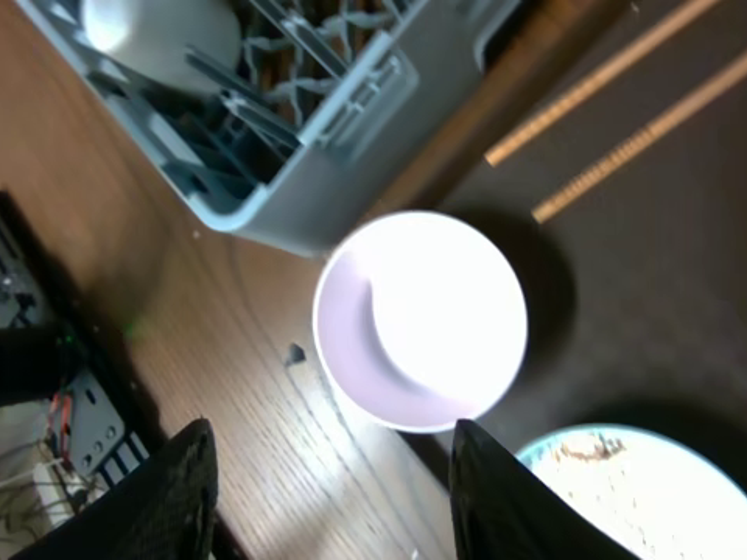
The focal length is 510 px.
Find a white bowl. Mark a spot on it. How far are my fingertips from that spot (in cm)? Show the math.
Where the fingertips would meet: at (325, 463), depth: about 9.5 cm
White bowl: at (422, 319), depth: about 32.2 cm
Ahead = object depth - fingertip depth = 32.2 - 9.5 = 22.7 cm
Right of the fingertips: about 6.1 cm
Down from the fingertips: about -0.8 cm
Distance = sqrt(ahead^2 + right^2 + down^2) = sqrt(22.7^2 + 6.1^2 + (-0.8)^2) = 23.5 cm
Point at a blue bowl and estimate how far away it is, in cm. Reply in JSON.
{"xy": [645, 490], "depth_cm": 25.7}
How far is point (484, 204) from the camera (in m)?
0.309
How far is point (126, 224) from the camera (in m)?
0.438
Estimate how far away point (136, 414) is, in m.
0.414
